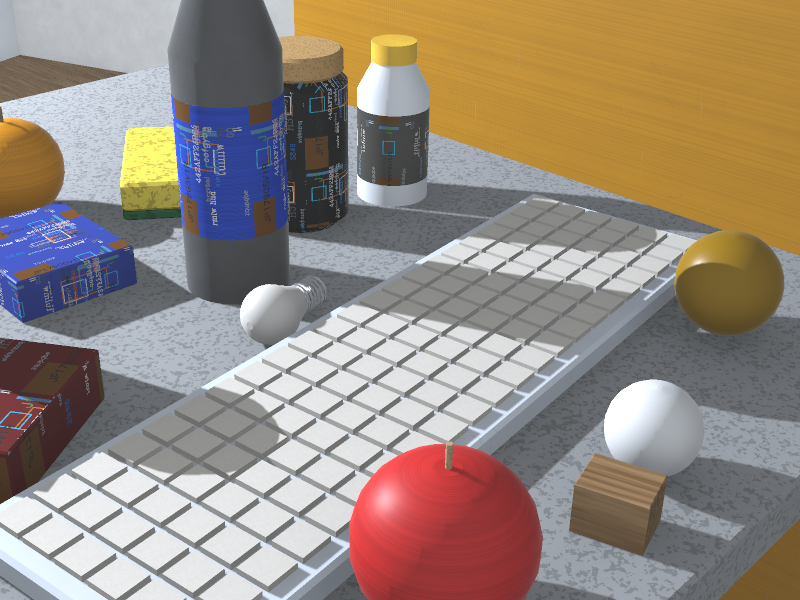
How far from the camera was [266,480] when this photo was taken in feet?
1.475

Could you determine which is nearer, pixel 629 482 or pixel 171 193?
pixel 629 482

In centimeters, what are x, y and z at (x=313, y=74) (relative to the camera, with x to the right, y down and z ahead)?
(-5.2, -13.5, 65.2)

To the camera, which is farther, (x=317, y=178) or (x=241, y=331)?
(x=317, y=178)

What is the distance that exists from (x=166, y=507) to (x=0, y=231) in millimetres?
277

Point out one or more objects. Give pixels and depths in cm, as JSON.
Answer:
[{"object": "keyboard", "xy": [339, 413], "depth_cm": 49.3}, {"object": "block", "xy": [618, 503], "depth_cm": 43.2}]

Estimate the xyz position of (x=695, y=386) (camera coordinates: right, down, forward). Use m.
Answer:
(0.149, 0.043, 0.550)

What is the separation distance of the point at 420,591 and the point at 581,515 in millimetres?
104

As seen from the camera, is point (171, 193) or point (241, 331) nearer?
point (241, 331)

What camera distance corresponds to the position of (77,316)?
0.602 m

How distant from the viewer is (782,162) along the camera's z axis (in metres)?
0.812

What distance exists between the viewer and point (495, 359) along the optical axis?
0.537 metres

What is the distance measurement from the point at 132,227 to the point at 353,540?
1.249 feet

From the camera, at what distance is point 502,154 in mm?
1001

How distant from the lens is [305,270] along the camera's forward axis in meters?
0.656

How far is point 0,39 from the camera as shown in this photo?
159.90 inches

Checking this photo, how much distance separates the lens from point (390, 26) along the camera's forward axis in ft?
3.433
